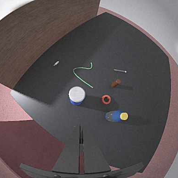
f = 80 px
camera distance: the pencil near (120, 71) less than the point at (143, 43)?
yes
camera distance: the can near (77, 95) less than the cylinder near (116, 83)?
yes
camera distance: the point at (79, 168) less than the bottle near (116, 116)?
no
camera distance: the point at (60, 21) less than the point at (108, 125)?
no
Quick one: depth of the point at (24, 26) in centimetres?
30.9cm
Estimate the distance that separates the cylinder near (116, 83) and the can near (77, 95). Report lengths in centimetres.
23.5cm
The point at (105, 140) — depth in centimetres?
40.6cm
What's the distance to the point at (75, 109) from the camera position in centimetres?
43.0cm
